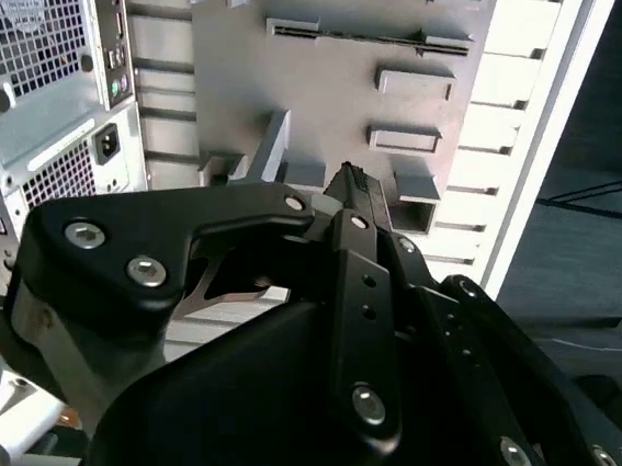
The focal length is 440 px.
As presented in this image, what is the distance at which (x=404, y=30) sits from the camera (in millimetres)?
310

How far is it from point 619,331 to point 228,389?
1.96 meters

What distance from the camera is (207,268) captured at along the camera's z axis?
105 millimetres

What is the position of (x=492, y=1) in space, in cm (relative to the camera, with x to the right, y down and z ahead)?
(12.7, -16.3, 29.5)

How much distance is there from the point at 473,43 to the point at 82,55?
0.26 metres

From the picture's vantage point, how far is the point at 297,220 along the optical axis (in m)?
0.12

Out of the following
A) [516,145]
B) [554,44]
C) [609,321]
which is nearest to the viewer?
[554,44]

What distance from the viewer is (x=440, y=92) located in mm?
324

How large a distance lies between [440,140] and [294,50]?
0.13 metres

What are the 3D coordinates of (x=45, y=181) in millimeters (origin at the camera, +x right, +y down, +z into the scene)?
(-166, -32, 272)

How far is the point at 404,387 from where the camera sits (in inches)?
3.24

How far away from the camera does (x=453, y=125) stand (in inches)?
13.63

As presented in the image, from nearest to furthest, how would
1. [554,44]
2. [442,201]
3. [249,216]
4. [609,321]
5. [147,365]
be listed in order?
[147,365]
[249,216]
[554,44]
[442,201]
[609,321]

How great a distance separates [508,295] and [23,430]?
1.47 m

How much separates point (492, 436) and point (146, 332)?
5.9 cm

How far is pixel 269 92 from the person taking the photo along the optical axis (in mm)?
342

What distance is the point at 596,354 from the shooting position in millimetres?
1668

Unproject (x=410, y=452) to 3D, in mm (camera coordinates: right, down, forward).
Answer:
(16, 35, 70)

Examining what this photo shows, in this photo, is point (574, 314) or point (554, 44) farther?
point (574, 314)

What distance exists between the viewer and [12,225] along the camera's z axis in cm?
22.6

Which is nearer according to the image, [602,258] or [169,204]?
[169,204]

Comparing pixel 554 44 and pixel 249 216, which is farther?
pixel 554 44

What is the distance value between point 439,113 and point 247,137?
6.23 inches
